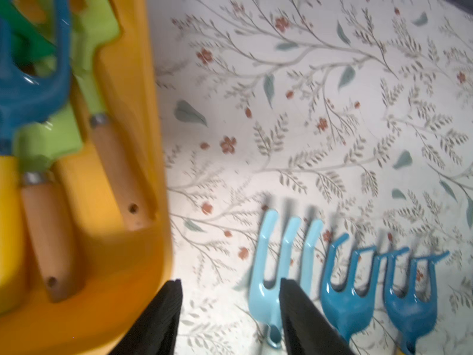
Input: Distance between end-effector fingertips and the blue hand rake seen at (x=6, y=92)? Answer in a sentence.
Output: Measured at the fingertips, my distance to the blue hand rake seen at (x=6, y=92) is 18.8 cm.
